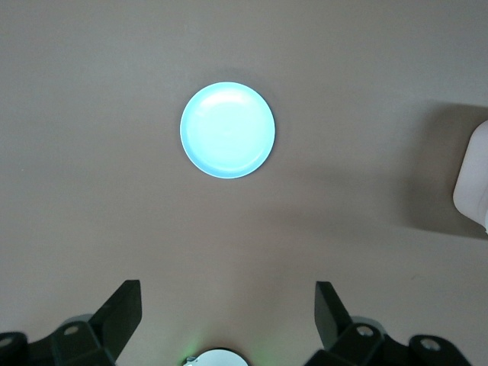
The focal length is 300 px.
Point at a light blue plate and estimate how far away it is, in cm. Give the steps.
Pixel: (227, 122)
Endpoints: (227, 82), (227, 178)
Apparent size = 178 - 82 = 96 px
True size: about 18.4 cm
Distance from the camera = focal length * true size / apparent size = 300 * 18.4 / 96 = 57.5 cm
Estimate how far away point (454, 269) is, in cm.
63.1
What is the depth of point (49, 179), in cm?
63.7
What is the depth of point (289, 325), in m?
0.684
